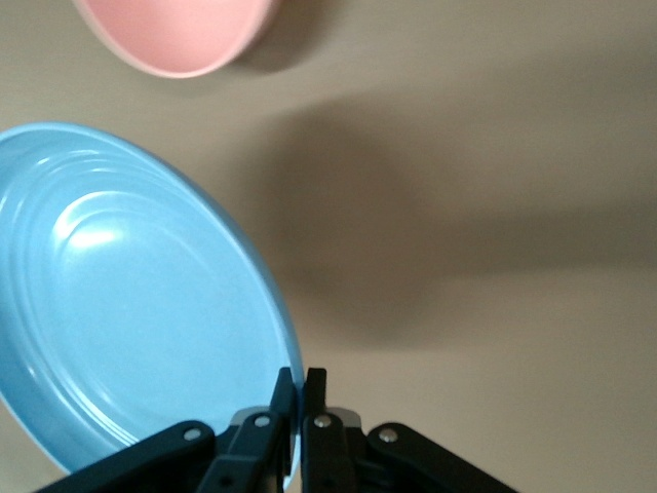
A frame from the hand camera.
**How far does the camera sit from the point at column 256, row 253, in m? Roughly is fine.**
0.16 meters

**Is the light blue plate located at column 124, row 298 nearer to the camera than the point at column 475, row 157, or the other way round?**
The light blue plate located at column 124, row 298

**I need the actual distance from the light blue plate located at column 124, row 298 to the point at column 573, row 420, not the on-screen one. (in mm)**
349 millimeters

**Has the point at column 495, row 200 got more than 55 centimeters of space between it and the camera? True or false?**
False

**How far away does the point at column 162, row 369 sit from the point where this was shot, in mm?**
210 millimeters

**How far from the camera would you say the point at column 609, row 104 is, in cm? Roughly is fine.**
22 centimeters

